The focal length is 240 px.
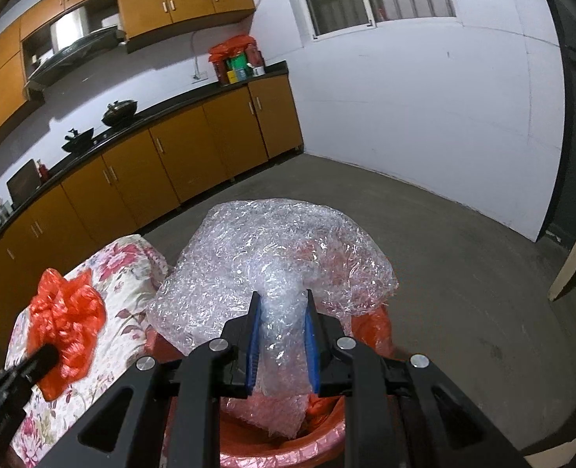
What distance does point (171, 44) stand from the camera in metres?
1.486

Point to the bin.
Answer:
[283,441]

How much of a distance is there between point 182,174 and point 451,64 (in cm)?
180.1

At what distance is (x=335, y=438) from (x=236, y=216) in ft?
0.632

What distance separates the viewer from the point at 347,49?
3.705ft

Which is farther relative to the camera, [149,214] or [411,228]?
[149,214]

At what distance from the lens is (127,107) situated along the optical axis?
1303 millimetres

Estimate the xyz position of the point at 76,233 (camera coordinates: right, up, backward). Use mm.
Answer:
(-1536, 13, -1259)

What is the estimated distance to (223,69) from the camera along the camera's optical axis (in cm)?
175.9

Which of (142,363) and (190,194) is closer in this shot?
(142,363)

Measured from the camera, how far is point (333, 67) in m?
1.307

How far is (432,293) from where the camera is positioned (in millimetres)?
744

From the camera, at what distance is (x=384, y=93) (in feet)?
3.718

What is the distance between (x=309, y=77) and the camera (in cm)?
153.5

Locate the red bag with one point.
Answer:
(65, 319)

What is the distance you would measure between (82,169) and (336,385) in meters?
1.838

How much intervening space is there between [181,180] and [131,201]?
15.94 inches

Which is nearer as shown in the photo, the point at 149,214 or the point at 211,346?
the point at 211,346

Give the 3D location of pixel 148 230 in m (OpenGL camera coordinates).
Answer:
(-1.077, 0.034, -1.649)
